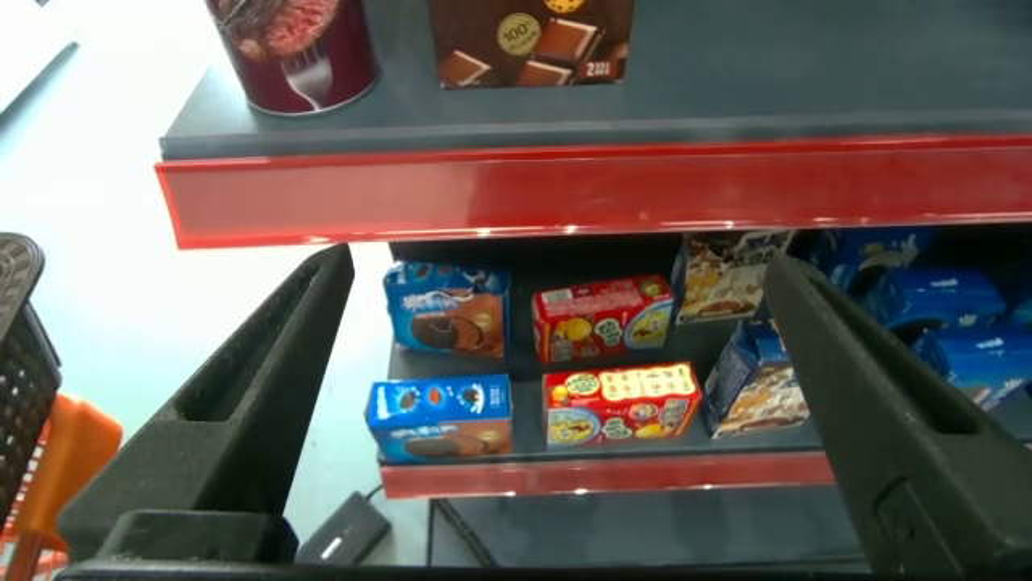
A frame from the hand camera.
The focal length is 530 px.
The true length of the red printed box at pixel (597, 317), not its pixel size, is 0.150m.
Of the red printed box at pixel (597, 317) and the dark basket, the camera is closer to the dark basket.
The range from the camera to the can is 0.228m.
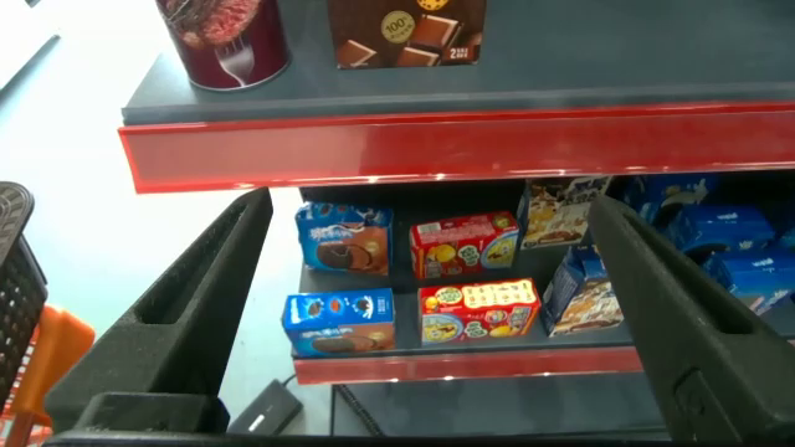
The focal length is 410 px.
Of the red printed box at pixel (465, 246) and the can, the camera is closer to the can.
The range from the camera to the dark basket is 0.277m.
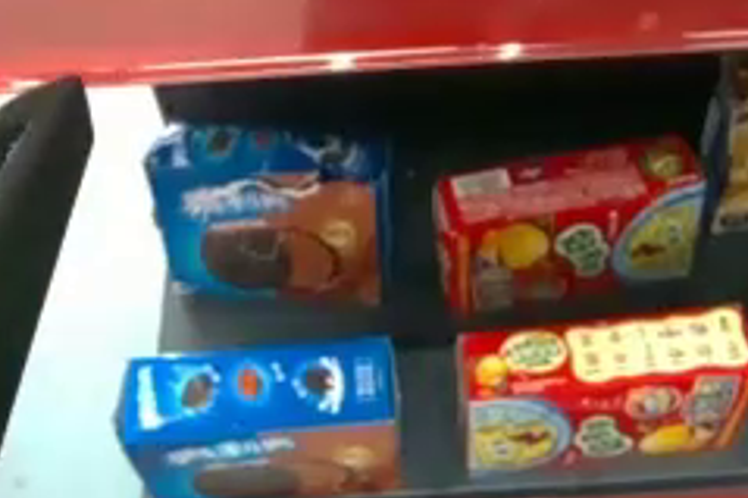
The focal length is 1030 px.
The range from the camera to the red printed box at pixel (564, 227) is 0.582m.
